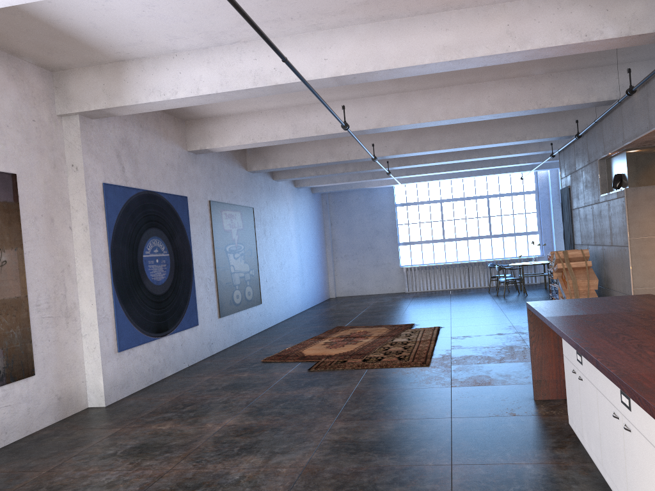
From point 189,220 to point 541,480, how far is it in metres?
7.11

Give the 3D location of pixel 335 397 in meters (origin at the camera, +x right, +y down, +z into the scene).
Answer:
(-0.18, 1.54, 6.24)

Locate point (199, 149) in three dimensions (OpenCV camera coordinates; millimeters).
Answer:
(-2519, -1792, 9396)

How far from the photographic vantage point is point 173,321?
27.8 ft

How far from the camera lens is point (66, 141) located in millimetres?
6704

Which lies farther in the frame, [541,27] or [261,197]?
[261,197]

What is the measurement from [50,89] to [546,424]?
638 cm

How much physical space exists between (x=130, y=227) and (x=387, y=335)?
4694mm

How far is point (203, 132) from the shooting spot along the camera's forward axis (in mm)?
9355

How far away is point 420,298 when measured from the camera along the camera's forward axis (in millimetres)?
16398

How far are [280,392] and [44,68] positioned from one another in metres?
4.60

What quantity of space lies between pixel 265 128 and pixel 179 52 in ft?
9.58

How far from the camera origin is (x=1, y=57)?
19.2ft

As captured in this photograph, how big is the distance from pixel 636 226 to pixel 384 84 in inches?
160

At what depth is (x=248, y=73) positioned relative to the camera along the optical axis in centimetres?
619

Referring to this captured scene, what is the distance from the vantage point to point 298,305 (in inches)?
603

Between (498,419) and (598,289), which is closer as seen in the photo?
(498,419)

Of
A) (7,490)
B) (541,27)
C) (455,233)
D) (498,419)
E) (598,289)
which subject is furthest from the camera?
(455,233)

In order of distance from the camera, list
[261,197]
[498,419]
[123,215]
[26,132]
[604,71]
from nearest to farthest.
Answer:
[498,419], [26,132], [123,215], [604,71], [261,197]

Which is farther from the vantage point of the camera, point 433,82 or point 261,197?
point 261,197

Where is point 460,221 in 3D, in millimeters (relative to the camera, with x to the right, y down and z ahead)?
(3608, -1209, 18822)

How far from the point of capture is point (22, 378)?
5764 millimetres

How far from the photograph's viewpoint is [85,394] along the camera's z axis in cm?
673
